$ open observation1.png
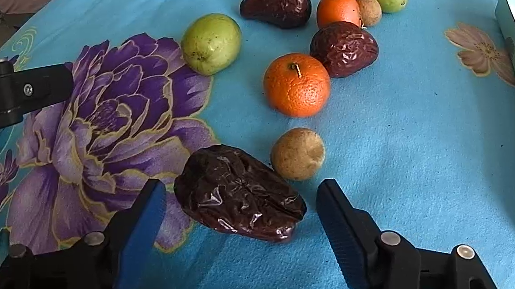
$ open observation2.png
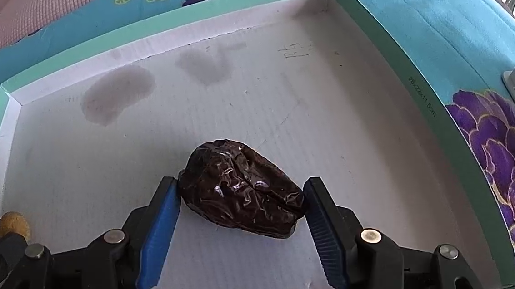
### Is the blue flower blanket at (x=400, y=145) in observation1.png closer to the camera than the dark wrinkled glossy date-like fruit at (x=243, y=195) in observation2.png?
No

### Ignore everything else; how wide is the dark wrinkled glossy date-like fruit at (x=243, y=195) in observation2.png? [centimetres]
3.4

